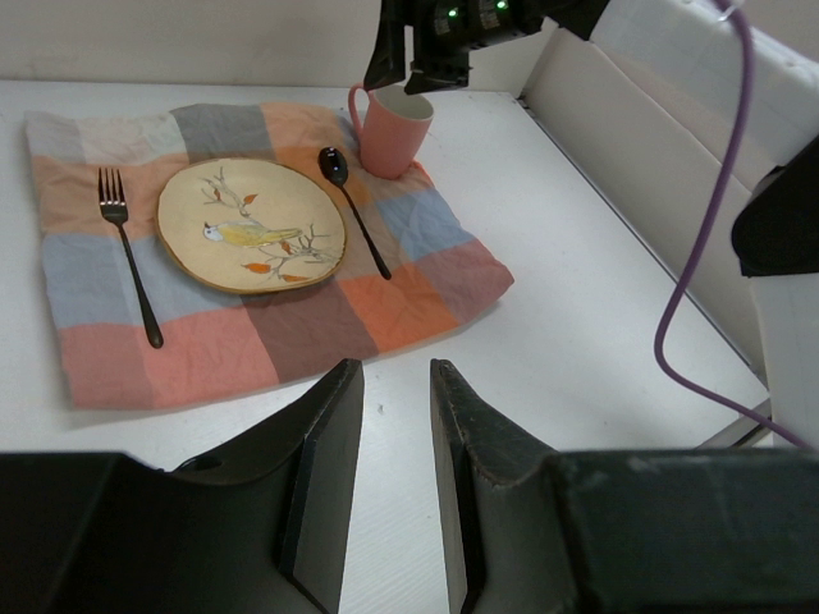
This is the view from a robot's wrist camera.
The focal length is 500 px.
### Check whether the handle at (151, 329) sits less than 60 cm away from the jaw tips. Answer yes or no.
yes

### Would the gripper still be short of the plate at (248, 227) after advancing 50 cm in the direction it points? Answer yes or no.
no

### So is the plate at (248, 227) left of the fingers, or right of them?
To reach the plate at (248, 227), the hand has to go left.

